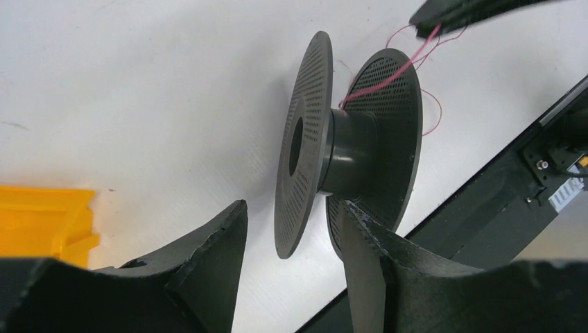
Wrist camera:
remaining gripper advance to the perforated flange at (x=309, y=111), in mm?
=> About 87 millimeters
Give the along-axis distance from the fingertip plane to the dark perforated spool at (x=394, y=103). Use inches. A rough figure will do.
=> About 4 inches
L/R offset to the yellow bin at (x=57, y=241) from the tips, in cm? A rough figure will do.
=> 21 centimeters left
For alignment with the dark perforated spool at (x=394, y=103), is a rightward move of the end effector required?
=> Yes
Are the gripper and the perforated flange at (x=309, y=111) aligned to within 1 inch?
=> Yes
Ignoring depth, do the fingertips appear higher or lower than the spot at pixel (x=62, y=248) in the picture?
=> Higher
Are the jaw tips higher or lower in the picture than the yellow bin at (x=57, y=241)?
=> Higher
